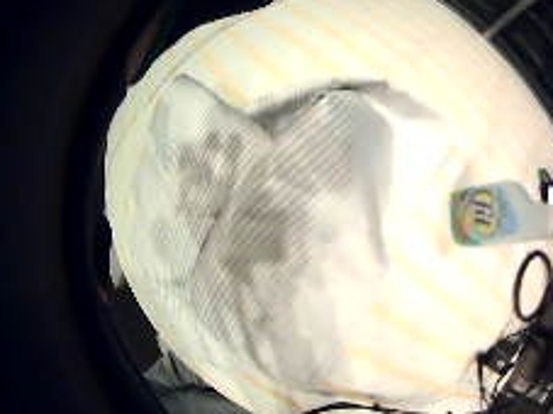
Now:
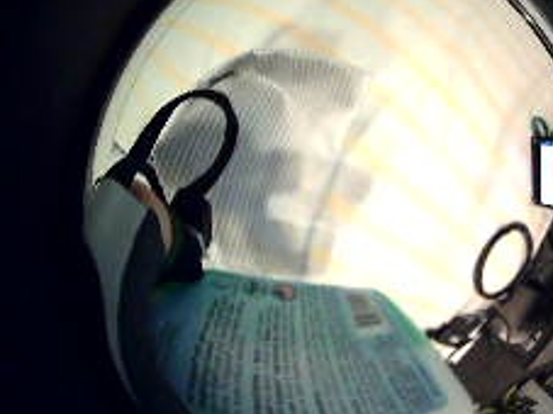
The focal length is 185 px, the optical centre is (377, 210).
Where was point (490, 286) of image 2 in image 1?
[525, 308]
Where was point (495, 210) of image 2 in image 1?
[523, 240]
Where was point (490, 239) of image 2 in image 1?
[522, 264]
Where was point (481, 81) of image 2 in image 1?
[505, 143]
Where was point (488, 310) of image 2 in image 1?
[524, 334]
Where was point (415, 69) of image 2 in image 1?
[468, 132]
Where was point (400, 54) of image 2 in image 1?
[459, 121]
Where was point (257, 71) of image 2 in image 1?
[377, 106]
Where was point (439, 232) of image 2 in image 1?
[490, 254]
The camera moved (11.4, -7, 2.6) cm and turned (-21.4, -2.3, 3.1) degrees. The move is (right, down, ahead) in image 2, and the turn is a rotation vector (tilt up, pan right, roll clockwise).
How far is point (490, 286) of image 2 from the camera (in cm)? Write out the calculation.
In image 1: (525, 308)
Lens distortion: too large to triangulate
Depth by eye ≈ 30.3 cm
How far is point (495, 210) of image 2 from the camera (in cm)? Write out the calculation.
In image 1: (523, 240)
Lens distortion: too large to triangulate
Depth by eye ≈ 25.9 cm
